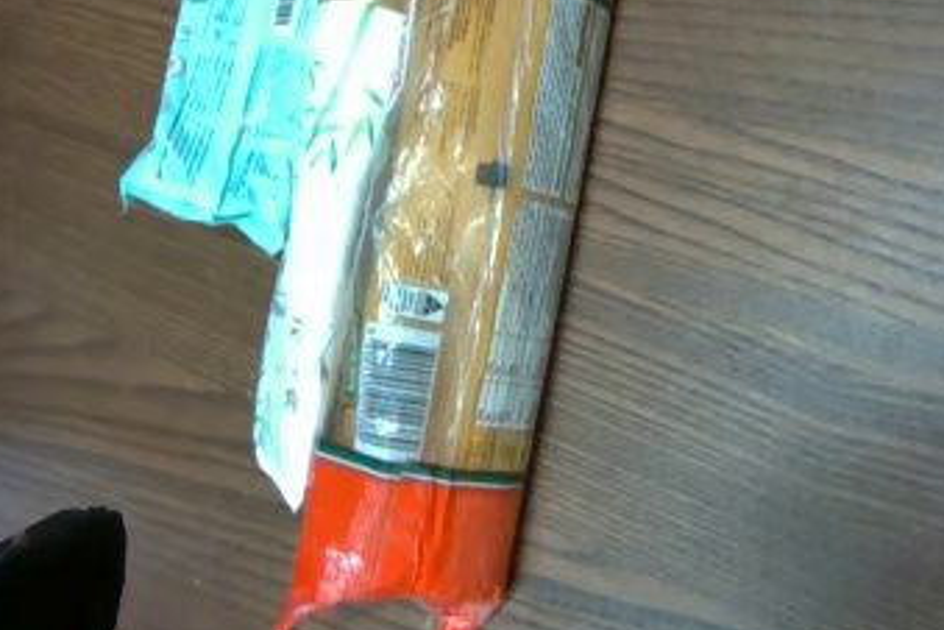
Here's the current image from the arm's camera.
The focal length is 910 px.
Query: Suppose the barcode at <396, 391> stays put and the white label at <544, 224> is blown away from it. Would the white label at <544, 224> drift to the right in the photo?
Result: yes
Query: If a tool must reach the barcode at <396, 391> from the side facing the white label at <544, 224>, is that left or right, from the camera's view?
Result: right
